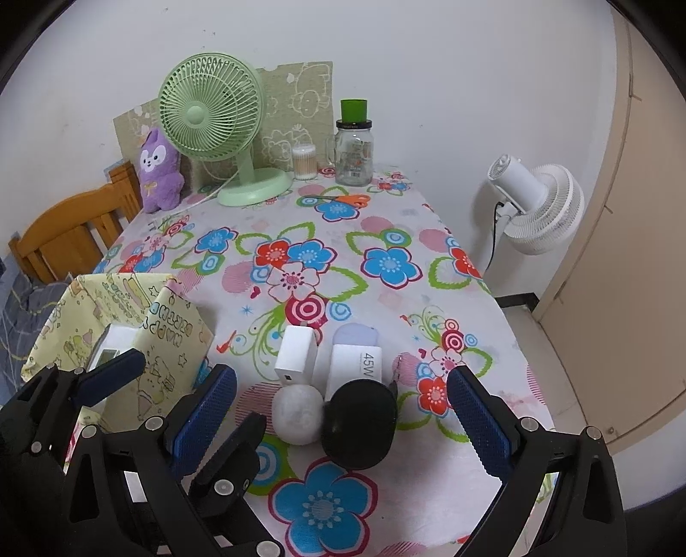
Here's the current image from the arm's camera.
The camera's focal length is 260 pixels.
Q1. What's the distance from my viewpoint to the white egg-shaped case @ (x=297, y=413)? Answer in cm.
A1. 19.4 cm.

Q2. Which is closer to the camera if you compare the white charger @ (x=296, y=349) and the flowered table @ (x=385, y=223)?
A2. The white charger is nearer.

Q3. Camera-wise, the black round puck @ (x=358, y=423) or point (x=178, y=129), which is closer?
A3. The black round puck @ (x=358, y=423), by the look of it.

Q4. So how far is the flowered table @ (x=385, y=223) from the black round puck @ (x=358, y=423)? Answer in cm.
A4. Best guess: 33.1 cm.

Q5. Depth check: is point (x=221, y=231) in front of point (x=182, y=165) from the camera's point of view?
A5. yep

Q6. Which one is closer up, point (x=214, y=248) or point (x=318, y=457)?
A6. Point (x=318, y=457) is nearer.

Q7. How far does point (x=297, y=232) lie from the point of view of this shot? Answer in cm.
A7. Close to 40.8 cm.

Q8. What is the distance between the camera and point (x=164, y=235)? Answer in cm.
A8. About 44.3 cm.

